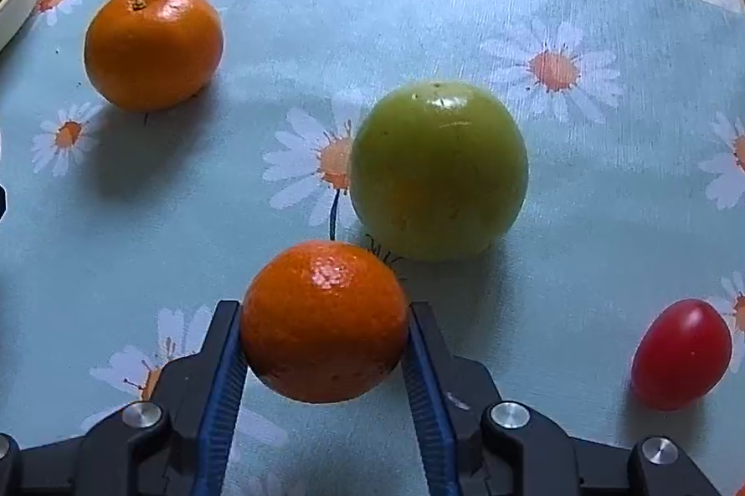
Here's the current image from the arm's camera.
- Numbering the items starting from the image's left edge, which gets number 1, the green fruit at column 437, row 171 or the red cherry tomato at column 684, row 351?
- The green fruit.
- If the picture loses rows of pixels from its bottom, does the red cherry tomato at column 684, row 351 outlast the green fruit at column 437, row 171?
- No.
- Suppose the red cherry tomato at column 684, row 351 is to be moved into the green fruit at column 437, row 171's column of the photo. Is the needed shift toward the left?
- Yes.
